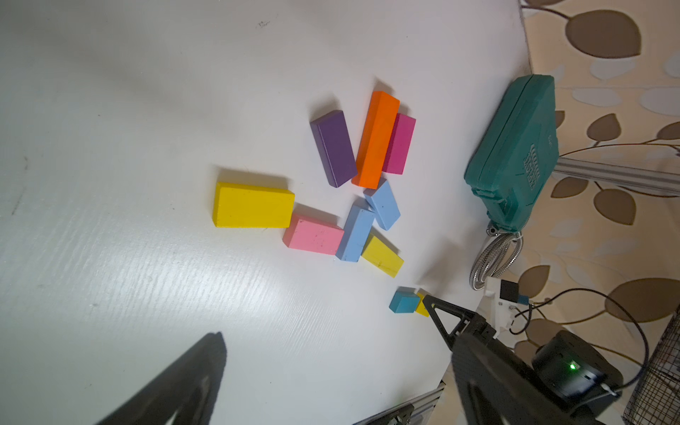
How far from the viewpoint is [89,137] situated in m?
0.13

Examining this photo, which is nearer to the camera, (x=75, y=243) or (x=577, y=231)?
(x=75, y=243)

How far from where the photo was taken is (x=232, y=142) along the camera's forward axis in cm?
17.6

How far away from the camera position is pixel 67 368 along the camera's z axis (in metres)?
0.16

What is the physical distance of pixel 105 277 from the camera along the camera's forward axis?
6.18 inches

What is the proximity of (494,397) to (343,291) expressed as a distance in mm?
242

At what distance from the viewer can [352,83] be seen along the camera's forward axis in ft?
0.72

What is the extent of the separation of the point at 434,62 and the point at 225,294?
12.58 inches

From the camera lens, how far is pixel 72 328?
15.5cm

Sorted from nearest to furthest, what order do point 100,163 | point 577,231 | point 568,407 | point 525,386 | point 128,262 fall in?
point 525,386 < point 100,163 < point 128,262 < point 568,407 < point 577,231

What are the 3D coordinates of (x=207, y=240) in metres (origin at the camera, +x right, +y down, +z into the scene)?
(-0.104, 0.021, 0.187)

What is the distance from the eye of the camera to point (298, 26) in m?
0.18

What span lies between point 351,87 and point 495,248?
1.652 feet

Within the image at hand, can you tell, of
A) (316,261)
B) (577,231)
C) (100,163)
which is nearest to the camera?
(100,163)

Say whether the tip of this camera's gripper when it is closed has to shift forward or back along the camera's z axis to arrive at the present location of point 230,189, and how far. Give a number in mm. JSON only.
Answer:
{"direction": "forward", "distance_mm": 77}

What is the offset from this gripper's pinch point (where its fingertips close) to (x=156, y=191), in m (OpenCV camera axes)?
(-0.123, -0.063, 0.063)

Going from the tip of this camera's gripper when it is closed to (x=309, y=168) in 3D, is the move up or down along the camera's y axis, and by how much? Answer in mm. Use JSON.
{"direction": "up", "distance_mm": 88}

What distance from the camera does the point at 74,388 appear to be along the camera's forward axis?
0.17m

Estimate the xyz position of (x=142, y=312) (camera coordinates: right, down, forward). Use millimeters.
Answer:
(-147, 71, 177)

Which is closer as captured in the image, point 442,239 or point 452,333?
point 452,333

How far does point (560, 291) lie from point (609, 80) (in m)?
0.48

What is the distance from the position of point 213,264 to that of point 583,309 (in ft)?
2.75

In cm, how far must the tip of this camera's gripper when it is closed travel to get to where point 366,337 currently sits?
31.4

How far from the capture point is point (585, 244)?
622mm

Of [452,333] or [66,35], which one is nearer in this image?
[66,35]

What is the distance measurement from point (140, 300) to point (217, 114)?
0.14 metres

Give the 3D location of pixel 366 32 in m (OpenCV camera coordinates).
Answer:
(0.024, -0.150, 0.212)
